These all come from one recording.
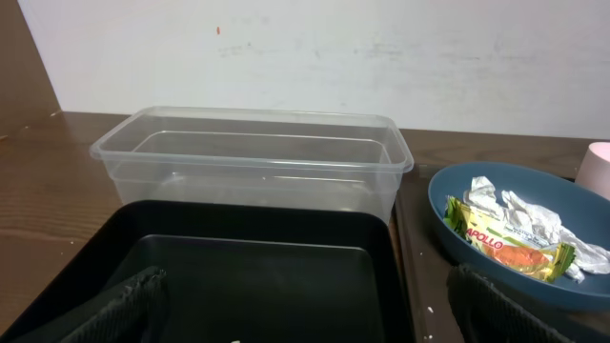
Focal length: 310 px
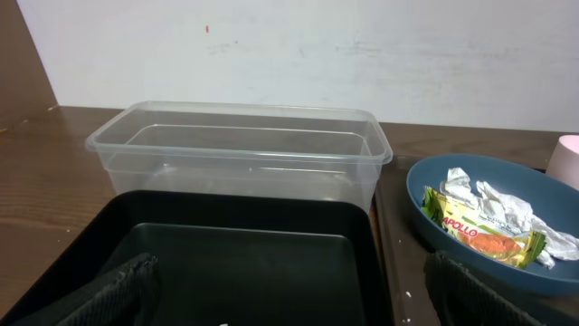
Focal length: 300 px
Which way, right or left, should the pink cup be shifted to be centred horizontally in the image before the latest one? Left
